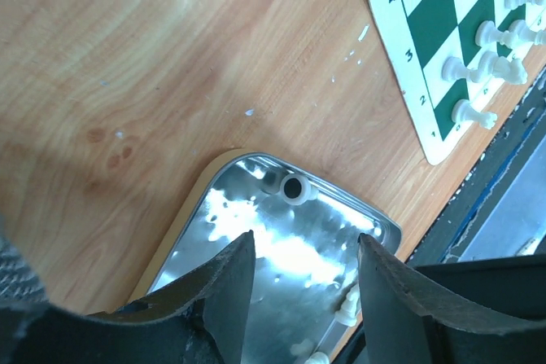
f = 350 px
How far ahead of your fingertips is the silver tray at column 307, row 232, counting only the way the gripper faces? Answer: 1.4 in
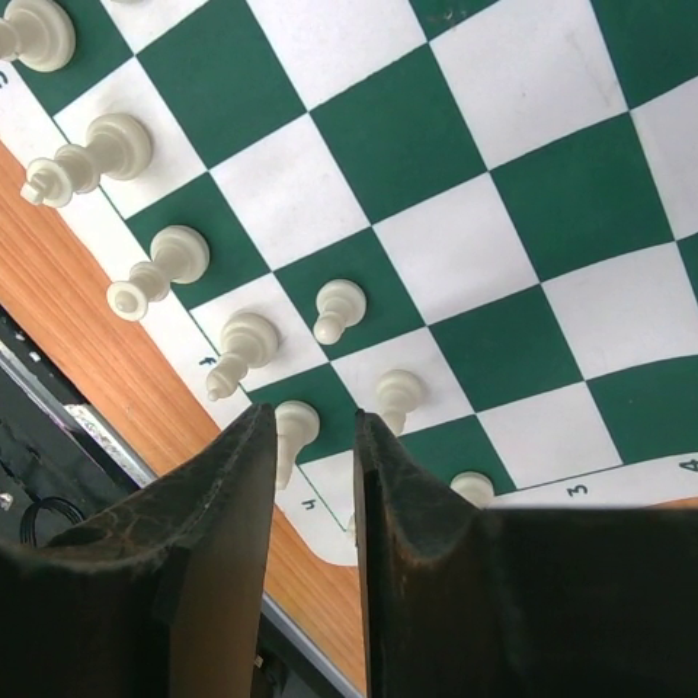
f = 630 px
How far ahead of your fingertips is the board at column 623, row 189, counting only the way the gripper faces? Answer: 2.2 in
